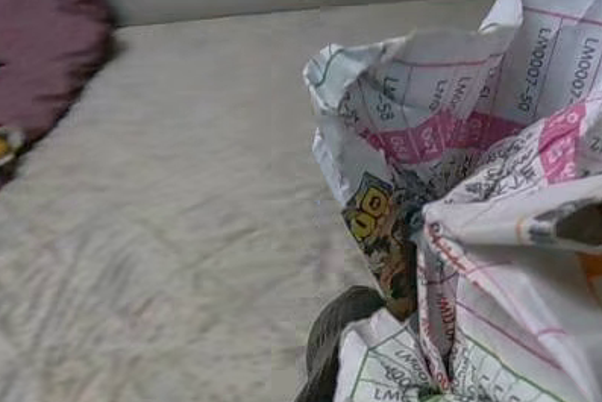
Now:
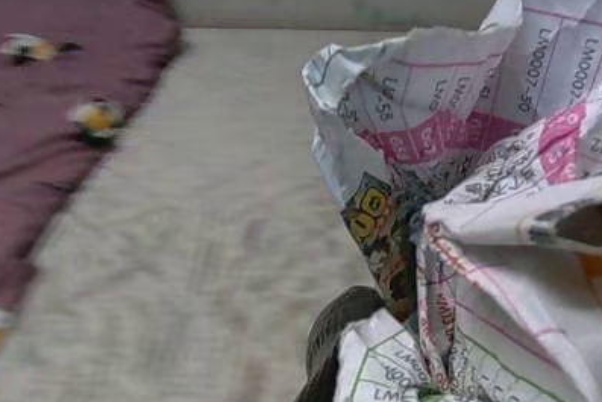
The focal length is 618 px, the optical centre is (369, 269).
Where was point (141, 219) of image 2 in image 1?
[13, 260]
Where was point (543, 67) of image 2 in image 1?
moved
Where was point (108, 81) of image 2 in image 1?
[19, 100]
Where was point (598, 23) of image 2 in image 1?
moved
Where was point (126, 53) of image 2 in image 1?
[46, 67]
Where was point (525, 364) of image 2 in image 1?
moved
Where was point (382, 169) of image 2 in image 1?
moved
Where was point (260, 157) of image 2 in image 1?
[156, 175]
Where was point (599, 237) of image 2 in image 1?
on the gripper
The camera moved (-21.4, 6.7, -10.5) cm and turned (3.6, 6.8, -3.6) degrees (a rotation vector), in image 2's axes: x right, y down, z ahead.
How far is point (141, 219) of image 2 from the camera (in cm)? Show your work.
Same point in image 1: (13, 260)
Lens distortion: small
Without the rotation = (13, 260) rotated by (-3.6, -6.8, 3.6) degrees = (-92, 273)
Parallax in x = -92 - 141 = -233 px
Pixels from centre = -92 - 369 = -461 px
Depth = (focal length * move right - pixels from centre * move ahead) / parallax = (618 * (-21.4) - (-461) * (-10.5)) / (-233) = (-13225.2 - 4840.5) / (-233) = -18065.7 / (-233) = 77.5 cm
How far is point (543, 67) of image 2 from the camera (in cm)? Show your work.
Same point in image 1: it moved, so can't triangulate
Depth ≈ 9.9 cm
